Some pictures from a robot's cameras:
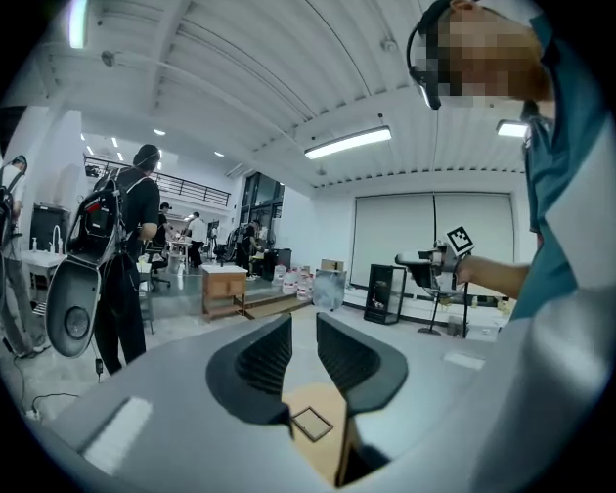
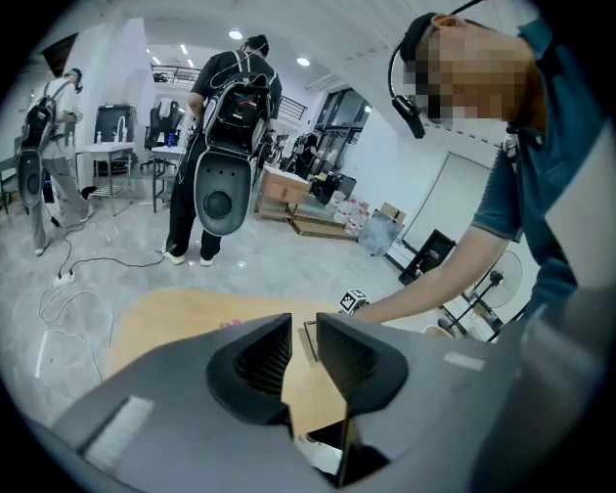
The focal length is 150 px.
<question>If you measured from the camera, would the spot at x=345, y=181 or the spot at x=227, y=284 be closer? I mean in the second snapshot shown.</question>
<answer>the spot at x=227, y=284</answer>
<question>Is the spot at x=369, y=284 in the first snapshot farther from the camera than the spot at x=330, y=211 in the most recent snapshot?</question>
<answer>no</answer>
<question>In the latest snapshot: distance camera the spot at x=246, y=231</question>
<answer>1.83 m</answer>
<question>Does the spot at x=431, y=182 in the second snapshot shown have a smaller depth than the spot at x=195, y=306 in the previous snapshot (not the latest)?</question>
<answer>no</answer>
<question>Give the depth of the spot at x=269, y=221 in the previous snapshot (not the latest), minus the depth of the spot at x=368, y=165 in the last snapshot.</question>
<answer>2.17 m</answer>
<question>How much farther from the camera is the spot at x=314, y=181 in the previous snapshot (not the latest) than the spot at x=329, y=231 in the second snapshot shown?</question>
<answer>0.88 m</answer>
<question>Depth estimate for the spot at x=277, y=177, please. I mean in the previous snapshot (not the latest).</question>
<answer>2.90 m</answer>
